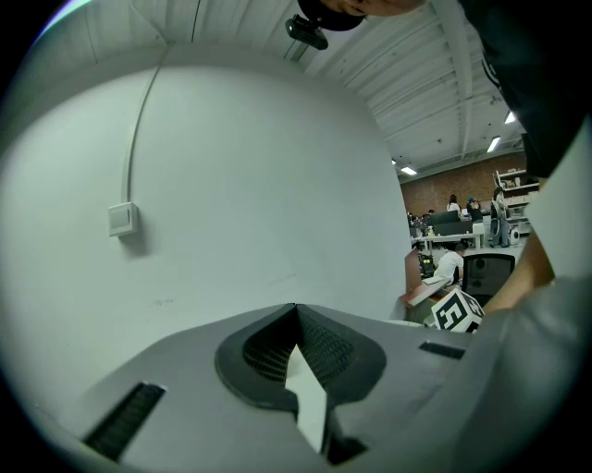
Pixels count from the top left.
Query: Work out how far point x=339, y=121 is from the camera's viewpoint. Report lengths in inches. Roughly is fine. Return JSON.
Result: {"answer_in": 33}
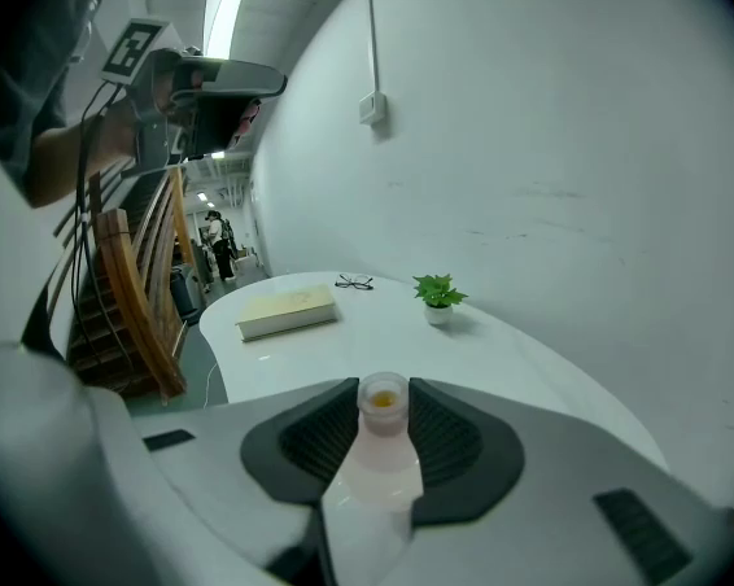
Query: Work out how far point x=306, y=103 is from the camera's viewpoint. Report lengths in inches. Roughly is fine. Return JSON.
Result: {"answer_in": 33}
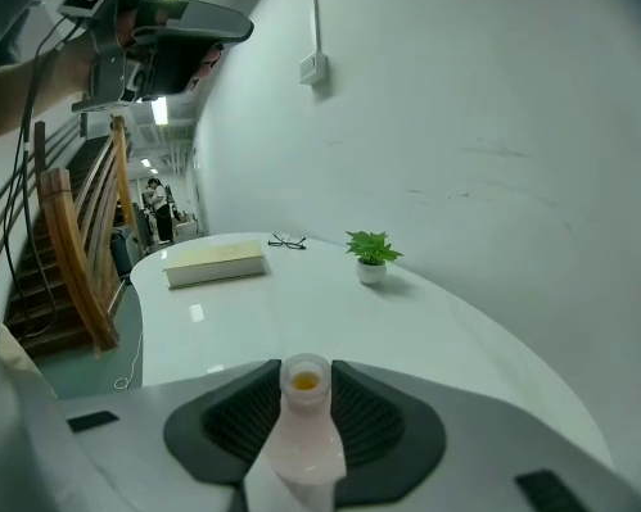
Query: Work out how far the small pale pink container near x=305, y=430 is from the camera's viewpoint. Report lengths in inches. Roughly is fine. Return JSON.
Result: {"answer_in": 5}
